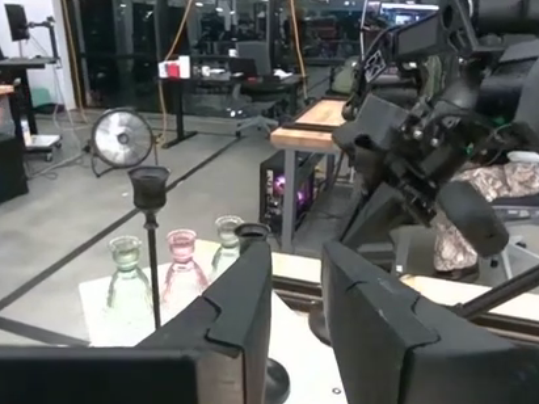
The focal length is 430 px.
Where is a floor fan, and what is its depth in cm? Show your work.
Position in the image: (123, 146)
Opposite edges: (90, 146), (152, 133)
Size in pixels = √((152 − 90)² + (146 − 133)²) = 63 px
Physical size ≈ 52.6 cm
Distance from the camera = focal length × physical size / size in pixels = 430 × 52.6 / 63 = 359.0 cm
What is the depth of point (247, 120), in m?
4.952
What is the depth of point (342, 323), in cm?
8.6
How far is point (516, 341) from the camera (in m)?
0.743
